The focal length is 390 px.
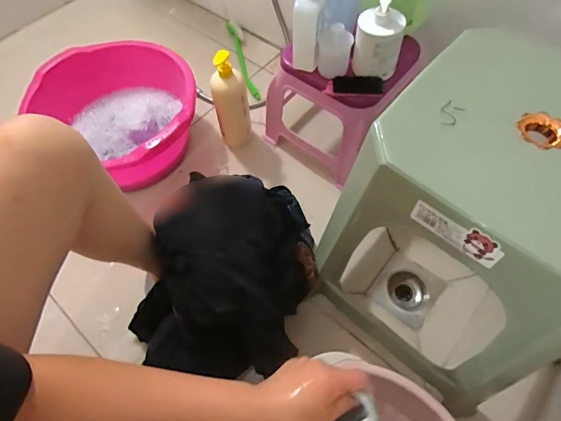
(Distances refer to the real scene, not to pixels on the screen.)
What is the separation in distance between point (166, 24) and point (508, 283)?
1.255 m

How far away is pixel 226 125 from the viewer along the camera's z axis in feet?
3.217

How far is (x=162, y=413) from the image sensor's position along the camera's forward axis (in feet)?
1.235

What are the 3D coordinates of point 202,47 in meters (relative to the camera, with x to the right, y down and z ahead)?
(-0.258, -0.540, 1.247)

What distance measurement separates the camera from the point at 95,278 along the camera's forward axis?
34.61 inches

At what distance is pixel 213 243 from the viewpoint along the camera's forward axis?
63.2 centimetres

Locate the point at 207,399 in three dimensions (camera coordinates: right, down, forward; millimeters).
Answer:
(-71, 178, 394)

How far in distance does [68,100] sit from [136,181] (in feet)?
1.135

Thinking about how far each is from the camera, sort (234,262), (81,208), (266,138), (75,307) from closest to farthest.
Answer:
1. (81,208)
2. (234,262)
3. (75,307)
4. (266,138)

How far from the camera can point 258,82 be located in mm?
1191

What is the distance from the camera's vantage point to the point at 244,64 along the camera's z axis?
124.6 centimetres

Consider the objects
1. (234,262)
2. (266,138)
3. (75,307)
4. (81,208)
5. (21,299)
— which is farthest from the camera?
(266,138)

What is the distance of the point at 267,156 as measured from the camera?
101.8cm

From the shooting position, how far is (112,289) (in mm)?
874

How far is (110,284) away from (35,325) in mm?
433

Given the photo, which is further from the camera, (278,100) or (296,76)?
(278,100)

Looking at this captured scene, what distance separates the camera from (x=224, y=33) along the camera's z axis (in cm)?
123.7

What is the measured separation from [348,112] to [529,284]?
0.484 metres

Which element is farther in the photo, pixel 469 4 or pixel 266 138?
pixel 266 138

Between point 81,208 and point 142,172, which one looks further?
point 142,172

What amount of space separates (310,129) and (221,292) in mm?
596

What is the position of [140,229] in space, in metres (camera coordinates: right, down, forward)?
(-0.208, 0.025, 0.582)

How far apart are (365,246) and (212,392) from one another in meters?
0.573
